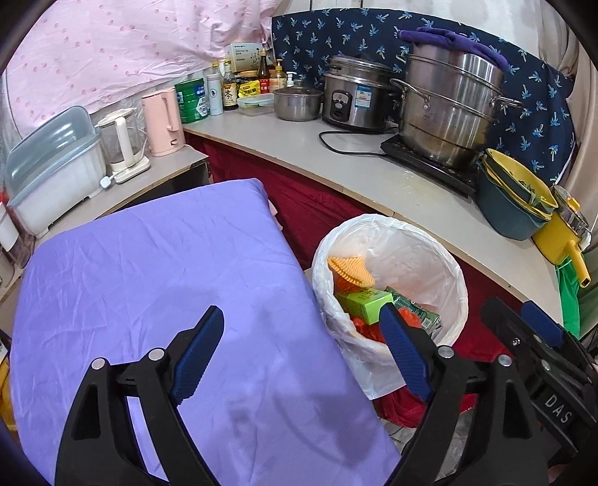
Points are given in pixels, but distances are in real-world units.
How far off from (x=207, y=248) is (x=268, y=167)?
37.2 centimetres

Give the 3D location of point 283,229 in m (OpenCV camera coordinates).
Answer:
(-0.058, -0.049, 0.828)

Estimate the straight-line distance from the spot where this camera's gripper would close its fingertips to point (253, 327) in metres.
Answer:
0.174

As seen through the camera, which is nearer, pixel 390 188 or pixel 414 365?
pixel 414 365

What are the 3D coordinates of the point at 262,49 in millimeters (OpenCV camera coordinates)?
(-198, -1024, 884)

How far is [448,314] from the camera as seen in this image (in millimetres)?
300

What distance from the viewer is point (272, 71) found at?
0.867 m

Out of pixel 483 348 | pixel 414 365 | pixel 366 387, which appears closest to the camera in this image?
pixel 414 365

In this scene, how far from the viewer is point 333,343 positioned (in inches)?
10.71

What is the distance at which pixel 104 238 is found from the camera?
35.3cm

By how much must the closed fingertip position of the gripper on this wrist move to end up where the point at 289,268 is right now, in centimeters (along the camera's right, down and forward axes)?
(-1.6, 0.5, 21.6)

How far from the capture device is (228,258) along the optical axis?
0.351 meters

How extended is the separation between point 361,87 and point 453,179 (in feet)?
1.296

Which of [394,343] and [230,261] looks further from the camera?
[230,261]

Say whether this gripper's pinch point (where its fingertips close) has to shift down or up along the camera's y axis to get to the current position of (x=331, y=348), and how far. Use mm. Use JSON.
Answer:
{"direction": "down", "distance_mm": 97}

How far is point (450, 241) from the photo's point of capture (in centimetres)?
35.2

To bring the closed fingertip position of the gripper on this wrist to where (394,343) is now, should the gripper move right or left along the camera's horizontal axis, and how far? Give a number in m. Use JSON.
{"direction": "right", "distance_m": 0.043}

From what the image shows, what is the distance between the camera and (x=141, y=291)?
0.949ft

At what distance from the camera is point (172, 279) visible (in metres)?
0.312

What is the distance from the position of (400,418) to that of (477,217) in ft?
2.485

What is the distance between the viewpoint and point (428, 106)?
399mm

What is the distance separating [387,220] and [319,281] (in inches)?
7.21

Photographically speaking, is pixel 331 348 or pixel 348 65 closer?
pixel 331 348

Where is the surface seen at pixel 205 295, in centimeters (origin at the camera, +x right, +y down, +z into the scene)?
(-13.4, 7.5, 30.1)

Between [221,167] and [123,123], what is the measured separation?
1.456 feet

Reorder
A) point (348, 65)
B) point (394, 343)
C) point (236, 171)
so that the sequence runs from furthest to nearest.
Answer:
point (236, 171), point (348, 65), point (394, 343)

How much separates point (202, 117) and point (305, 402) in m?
0.999
